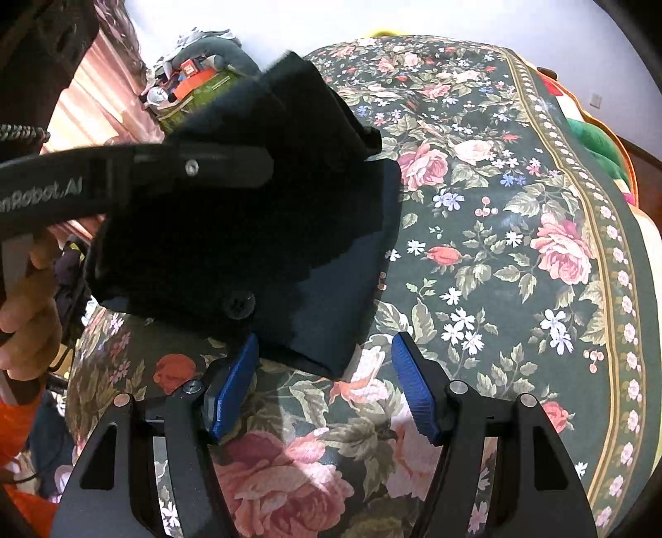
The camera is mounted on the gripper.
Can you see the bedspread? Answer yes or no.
yes
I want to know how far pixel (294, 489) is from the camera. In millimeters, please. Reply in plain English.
Looks like 76 millimetres.
